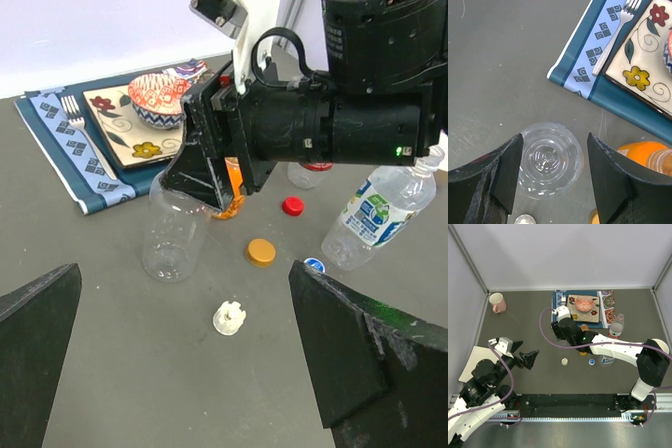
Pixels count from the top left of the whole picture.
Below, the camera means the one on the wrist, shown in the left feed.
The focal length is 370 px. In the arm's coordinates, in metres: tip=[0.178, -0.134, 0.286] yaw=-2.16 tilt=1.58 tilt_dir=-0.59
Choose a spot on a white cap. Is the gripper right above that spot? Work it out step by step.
White cap: at (230, 318)
Spot straight below the gripper: (145, 424)
Offset right in the picture ≈ 0.087 m
Offset up in the picture ≈ 0.106 m
Picture right, in the arm's axes = (cos(yaw), sin(yaw)) = (cos(-2.16), sin(-2.16)) = (-0.556, -0.831)
Picture up, in the arm's axes = (-sin(yaw), cos(yaw)) = (0.831, -0.556)
Move = offset right · picture right + offset up · picture up = 0.087 · (-0.556, -0.831) + 0.106 · (0.831, -0.556) = (0.040, -0.131) m
Goal = tip + move = (0.178, -0.134) + (0.040, -0.131) = (0.218, -0.265) m
Distance to move = √(0.040² + (-0.131)²) = 0.137 m
Lined up (within 0.02 m)? 0.137 ≥ 0.02, so no
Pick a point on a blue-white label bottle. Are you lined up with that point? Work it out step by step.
Blue-white label bottle: at (372, 214)
Spot straight below the gripper: (145, 424)
Offset right in the picture ≈ 0.246 m
Offset up in the picture ≈ 0.206 m
Picture right, in the arm's axes = (cos(yaw), sin(yaw)) = (cos(-2.16), sin(-2.16)) = (-0.556, -0.831)
Picture up, in the arm's axes = (-sin(yaw), cos(yaw)) = (0.831, -0.556)
Move = offset right · picture right + offset up · picture up = 0.246 · (-0.556, -0.831) + 0.206 · (0.831, -0.556) = (0.034, -0.319) m
Goal = tip + move = (0.178, -0.134) + (0.034, -0.319) = (0.212, -0.453) m
Distance to move = √(0.034² + (-0.319)²) = 0.321 m
Lined up (within 0.02 m)? 0.321 ≥ 0.02, so no
